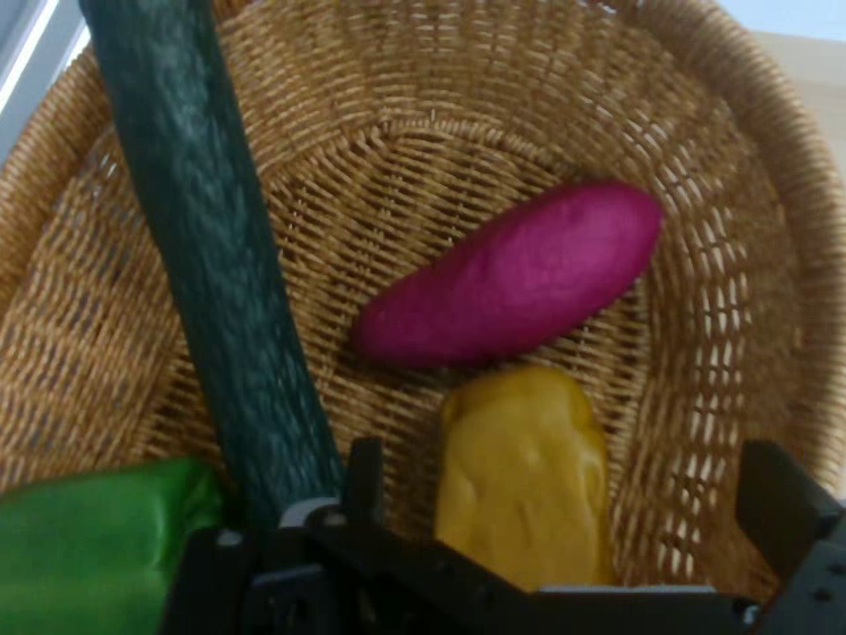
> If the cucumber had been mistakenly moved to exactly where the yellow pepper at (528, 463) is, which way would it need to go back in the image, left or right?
Left.
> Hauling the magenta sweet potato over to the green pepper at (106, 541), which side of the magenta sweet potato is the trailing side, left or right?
Right.
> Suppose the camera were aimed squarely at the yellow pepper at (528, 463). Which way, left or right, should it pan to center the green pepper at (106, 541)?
Left.
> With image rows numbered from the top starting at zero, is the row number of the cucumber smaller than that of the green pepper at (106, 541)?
Yes.
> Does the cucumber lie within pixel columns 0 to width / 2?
Yes.
